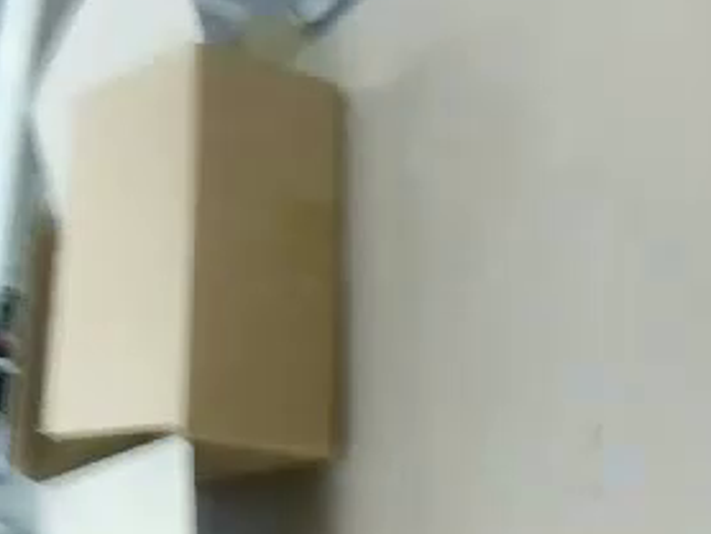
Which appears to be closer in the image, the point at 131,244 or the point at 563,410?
the point at 563,410

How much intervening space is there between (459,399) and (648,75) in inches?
8.13

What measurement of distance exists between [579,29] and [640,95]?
0.220ft

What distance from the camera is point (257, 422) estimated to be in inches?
21.67

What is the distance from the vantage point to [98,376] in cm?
60.2

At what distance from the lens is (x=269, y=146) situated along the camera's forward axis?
609mm

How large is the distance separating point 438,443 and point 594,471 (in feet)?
0.44

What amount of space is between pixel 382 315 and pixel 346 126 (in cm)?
15.6

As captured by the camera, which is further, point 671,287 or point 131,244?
point 131,244

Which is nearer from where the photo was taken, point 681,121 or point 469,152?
point 681,121

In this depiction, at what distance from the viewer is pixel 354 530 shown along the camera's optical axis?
0.59 meters

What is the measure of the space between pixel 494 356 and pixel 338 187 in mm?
191

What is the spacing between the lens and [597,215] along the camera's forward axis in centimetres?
44.2

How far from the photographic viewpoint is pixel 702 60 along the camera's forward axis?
0.39m

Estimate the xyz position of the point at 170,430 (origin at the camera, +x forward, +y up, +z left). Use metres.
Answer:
(0.536, -0.096, 0.108)

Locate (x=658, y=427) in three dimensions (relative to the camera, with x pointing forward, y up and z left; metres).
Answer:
(0.381, -0.064, -0.130)

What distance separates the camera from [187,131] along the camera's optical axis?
58.0 centimetres

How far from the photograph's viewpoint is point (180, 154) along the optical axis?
0.58 m

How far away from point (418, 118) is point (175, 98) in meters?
0.16

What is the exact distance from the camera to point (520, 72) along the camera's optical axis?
51.4 cm

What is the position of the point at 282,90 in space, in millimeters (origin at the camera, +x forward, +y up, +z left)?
(628, 120, 47)
